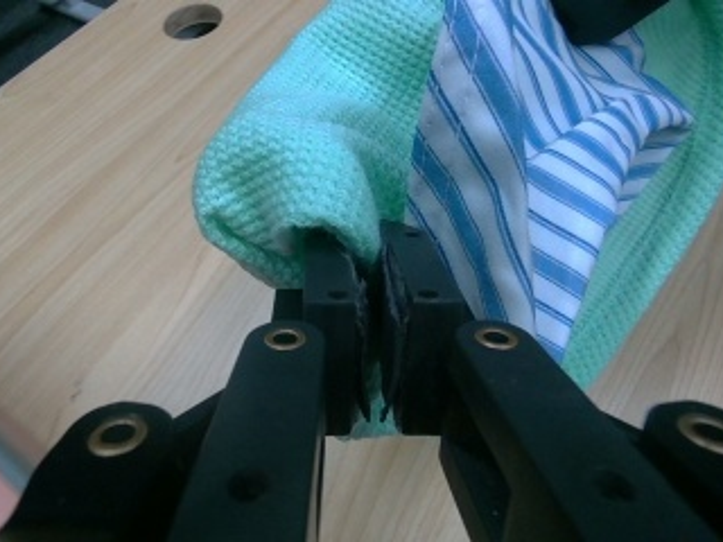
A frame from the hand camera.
The segment joining point (403, 502) and the striped cloth at (527, 170) has a length of 0.16 m.
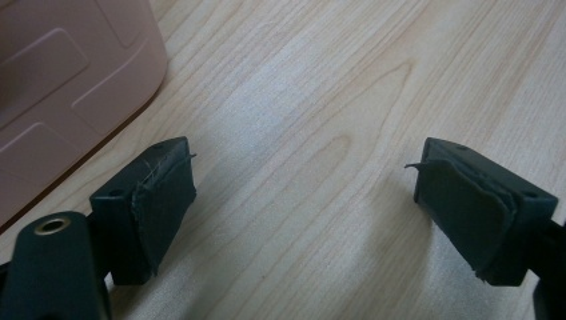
The segment joining point (414, 95) and the bin wall at (60, 86) has a length of 0.12 m.
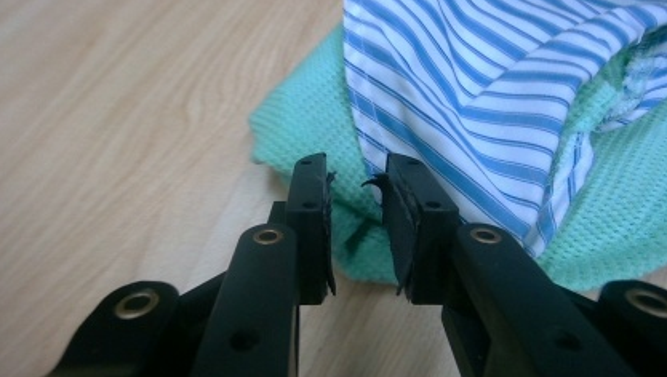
The segment joining the striped cloth at (475, 85) and point (391, 269) has a length of 0.07 m.
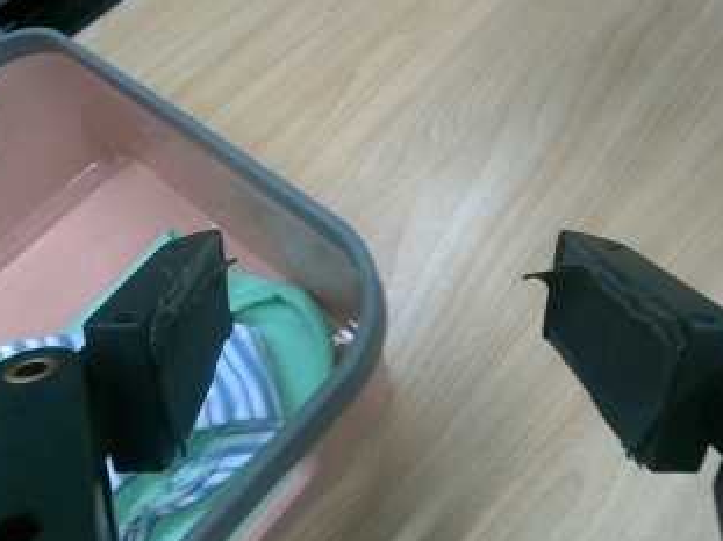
The segment joining point (340, 379) and point (642, 453) has a length of 0.07 m.
